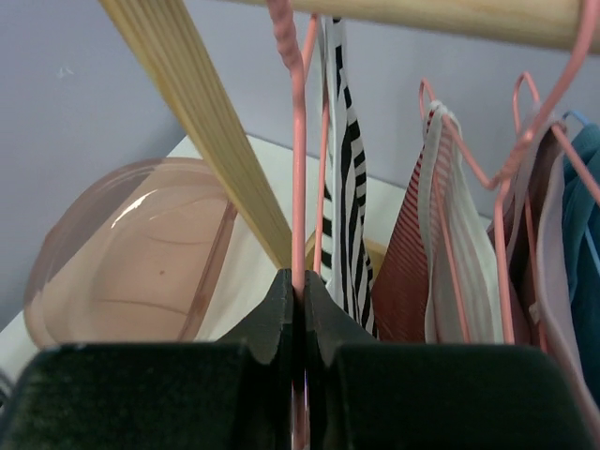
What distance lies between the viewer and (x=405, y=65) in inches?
20.80

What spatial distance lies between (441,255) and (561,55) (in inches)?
11.71

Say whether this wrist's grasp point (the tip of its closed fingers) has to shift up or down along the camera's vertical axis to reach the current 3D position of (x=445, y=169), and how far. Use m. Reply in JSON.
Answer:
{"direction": "up", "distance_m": 0.067}

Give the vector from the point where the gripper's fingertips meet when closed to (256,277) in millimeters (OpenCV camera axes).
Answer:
(-90, 74, 563)

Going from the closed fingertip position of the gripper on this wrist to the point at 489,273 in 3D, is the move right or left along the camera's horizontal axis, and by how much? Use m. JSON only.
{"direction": "right", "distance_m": 0.126}

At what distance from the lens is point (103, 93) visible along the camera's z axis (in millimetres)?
774

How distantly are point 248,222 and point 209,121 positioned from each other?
15.3 cm

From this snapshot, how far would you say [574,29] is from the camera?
11.4 cm

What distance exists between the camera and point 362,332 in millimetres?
84

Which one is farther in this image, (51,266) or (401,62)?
(51,266)

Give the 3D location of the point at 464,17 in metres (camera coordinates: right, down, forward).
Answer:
(0.055, -0.073, 0.124)

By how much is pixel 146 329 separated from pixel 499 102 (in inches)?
27.35

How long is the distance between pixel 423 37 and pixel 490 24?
41.3 centimetres

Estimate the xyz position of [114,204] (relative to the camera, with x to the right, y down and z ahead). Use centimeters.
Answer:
(-41.2, -5.3, 79.6)

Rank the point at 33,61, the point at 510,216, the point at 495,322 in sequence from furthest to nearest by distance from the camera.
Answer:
the point at 33,61 → the point at 510,216 → the point at 495,322

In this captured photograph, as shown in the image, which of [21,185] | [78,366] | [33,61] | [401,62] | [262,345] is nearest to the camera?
[78,366]

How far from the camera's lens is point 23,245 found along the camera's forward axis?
0.755 meters

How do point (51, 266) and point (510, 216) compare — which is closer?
point (510, 216)

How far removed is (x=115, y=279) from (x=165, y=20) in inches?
25.68

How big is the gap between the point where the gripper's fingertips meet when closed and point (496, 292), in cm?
15.3

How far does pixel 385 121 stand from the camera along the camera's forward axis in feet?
2.101

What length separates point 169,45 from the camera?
24.6 cm

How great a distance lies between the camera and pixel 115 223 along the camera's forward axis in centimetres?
81.9

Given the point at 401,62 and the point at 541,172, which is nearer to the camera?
the point at 541,172

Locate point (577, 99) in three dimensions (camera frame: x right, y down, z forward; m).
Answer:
(0.330, -0.156, 0.438)

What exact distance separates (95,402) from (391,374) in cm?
2.5

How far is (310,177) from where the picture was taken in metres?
0.816
